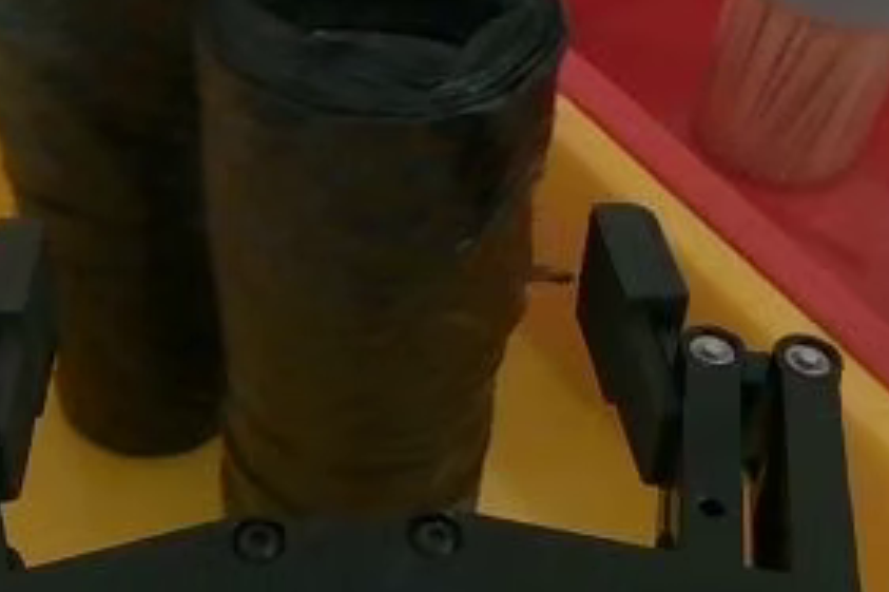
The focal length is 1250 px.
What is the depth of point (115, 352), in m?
0.260
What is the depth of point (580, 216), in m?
0.271
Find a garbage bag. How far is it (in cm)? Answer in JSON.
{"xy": [381, 52], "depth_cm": 15.5}
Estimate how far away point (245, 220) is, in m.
0.170
